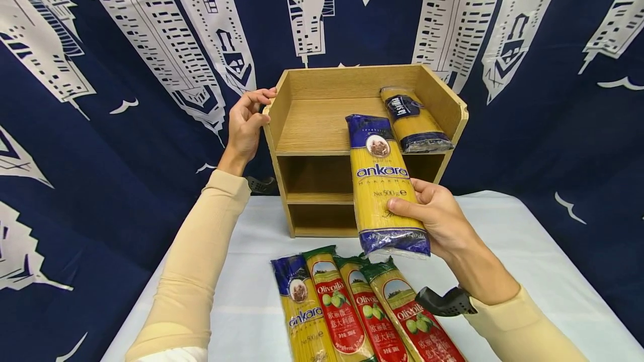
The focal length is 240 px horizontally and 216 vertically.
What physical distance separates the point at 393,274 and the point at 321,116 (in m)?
0.423

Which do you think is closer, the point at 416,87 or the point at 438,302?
the point at 438,302

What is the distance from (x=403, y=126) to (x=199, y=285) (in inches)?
16.75

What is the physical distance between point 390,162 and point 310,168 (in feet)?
0.911

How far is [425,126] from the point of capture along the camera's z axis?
1.365 feet

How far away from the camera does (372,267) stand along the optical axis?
55.3 centimetres

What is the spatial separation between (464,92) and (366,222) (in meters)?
0.469

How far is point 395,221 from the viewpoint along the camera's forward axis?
29.7 centimetres

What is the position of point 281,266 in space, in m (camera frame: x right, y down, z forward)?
(-0.082, 0.226, 0.571)

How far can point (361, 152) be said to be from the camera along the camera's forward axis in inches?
15.15

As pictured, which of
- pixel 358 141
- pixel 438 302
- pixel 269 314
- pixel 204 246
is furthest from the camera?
pixel 269 314

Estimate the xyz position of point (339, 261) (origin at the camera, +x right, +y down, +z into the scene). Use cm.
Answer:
(5.7, 21.1, 56.8)

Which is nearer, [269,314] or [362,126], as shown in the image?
[362,126]

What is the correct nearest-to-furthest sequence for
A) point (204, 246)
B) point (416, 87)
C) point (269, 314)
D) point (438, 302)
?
point (438, 302), point (204, 246), point (269, 314), point (416, 87)

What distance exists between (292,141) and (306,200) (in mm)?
163

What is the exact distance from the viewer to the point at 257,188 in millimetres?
426

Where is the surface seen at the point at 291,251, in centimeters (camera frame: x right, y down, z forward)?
(-6.2, 19.6, 60.5)

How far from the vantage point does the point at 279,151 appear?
0.436 meters

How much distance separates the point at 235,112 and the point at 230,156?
0.278 feet

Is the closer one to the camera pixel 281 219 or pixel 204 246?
pixel 204 246

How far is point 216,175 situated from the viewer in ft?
1.249

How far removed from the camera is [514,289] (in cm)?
27.8

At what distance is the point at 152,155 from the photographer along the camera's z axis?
60.4 cm
